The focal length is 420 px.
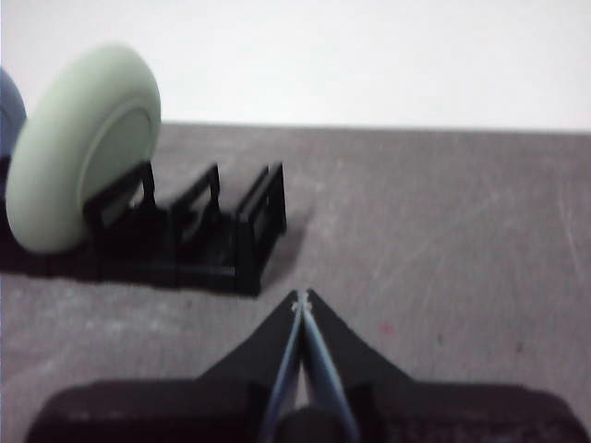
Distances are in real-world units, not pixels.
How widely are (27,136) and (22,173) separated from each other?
1.00 inches

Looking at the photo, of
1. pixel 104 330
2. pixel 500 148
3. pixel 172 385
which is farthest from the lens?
pixel 500 148

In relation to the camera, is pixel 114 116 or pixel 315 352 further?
pixel 114 116

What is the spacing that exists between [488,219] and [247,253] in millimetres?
274

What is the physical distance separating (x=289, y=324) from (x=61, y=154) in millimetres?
263

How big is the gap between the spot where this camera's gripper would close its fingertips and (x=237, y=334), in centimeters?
19.6

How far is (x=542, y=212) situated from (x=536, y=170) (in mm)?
132

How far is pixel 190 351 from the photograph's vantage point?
0.30 meters

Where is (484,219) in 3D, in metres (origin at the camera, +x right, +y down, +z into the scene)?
(0.196, -0.001, 0.453)

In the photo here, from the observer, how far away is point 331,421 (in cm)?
8.3

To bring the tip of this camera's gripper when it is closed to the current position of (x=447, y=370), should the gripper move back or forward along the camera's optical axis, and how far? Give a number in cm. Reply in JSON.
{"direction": "forward", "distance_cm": 14.4}

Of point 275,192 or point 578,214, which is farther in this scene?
point 578,214

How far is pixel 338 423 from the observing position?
0.262 ft

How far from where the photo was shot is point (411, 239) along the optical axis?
0.42m

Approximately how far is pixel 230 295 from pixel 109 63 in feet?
0.67

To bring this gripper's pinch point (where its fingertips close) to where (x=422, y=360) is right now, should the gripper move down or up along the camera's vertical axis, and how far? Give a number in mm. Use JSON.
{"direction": "down", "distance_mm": 70}

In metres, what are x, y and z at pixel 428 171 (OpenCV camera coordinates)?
(0.174, -0.068, 0.576)

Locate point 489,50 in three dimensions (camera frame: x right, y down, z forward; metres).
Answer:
(0.305, -0.278, 0.684)

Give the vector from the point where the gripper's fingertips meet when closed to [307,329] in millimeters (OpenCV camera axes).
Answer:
(1, 3, -25)

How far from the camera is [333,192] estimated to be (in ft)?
1.73

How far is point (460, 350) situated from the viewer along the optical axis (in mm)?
293

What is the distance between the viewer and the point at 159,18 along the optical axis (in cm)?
75.8

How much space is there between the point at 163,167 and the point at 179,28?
1.000 feet

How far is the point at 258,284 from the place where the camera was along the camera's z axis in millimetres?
352

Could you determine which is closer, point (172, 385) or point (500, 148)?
point (172, 385)

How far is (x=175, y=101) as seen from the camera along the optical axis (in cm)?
82.8

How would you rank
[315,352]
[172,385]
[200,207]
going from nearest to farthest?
1. [172,385]
2. [315,352]
3. [200,207]
